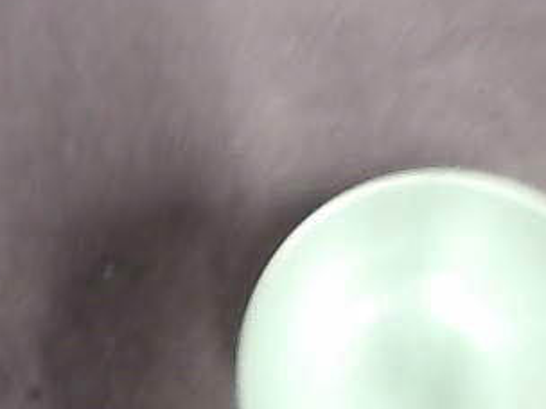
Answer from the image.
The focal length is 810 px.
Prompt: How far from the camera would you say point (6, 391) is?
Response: About 266 millimeters

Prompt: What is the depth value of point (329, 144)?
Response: About 321 millimeters

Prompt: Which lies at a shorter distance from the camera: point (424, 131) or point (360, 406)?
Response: Point (360, 406)

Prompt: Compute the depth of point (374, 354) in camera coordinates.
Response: About 285 millimeters

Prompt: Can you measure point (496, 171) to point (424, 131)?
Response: About 33 millimeters

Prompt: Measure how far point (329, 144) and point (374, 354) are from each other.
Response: About 86 millimeters

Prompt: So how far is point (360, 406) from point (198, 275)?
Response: About 74 millimeters

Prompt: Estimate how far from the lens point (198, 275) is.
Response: About 292 millimeters

